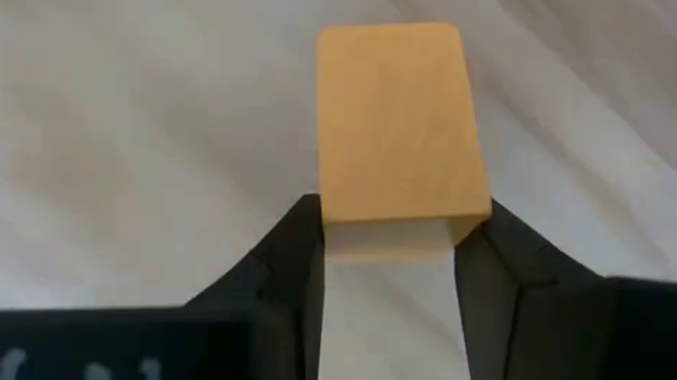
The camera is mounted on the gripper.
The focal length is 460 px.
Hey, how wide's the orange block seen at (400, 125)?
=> 3.1 cm
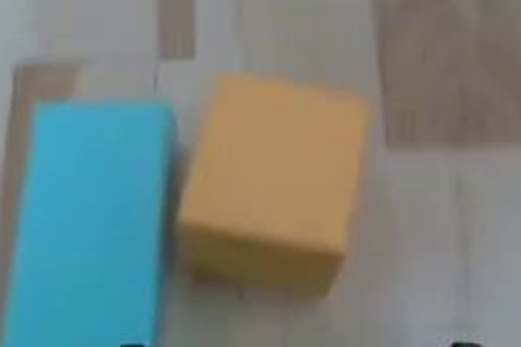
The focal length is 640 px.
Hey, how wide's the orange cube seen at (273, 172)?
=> 3.0 cm
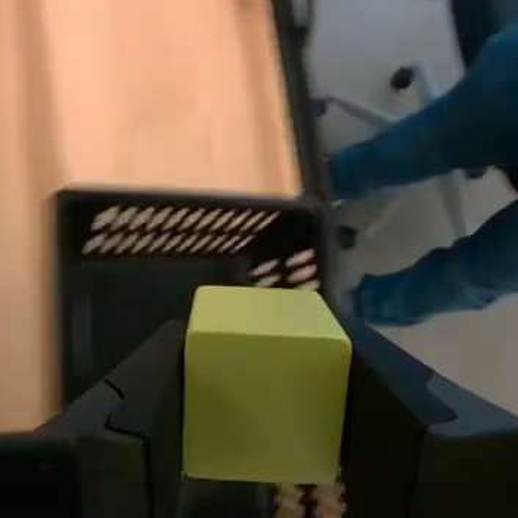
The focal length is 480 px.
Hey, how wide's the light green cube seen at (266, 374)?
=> 2.8 cm
